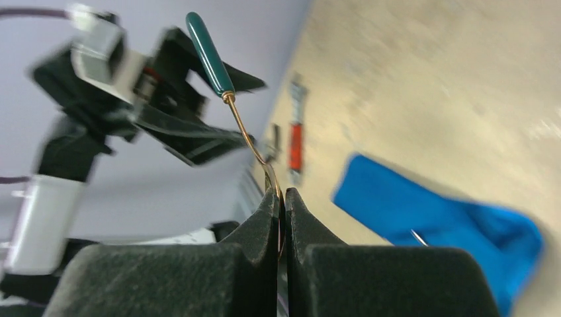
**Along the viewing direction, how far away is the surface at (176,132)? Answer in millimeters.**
I'd estimate 284 millimeters.

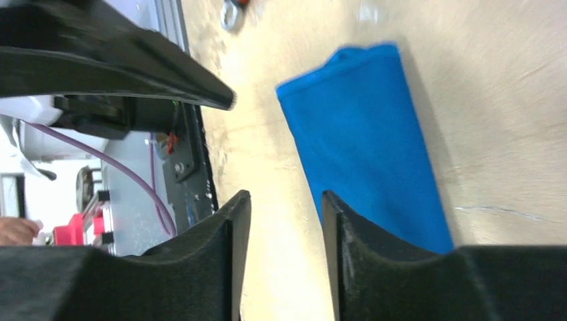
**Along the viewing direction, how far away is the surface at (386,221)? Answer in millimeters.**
I'd estimate 167 millimeters.

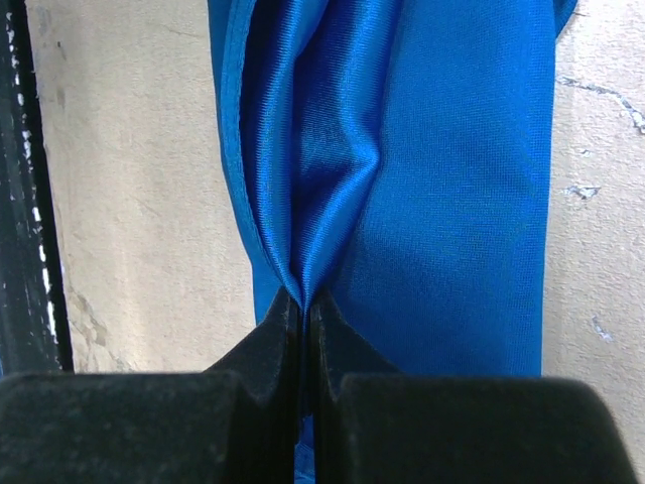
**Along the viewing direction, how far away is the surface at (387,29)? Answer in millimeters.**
I'd estimate 119 millimeters.

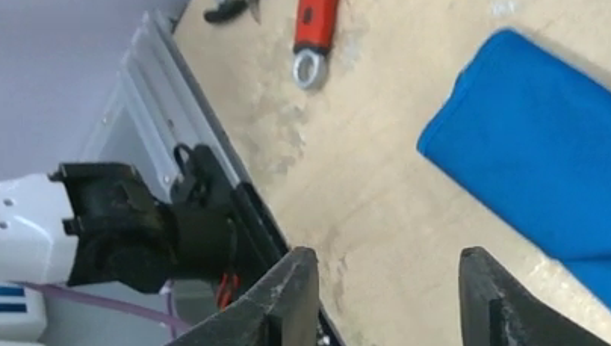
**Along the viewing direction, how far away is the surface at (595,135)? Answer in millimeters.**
I'd estimate 319 millimeters.

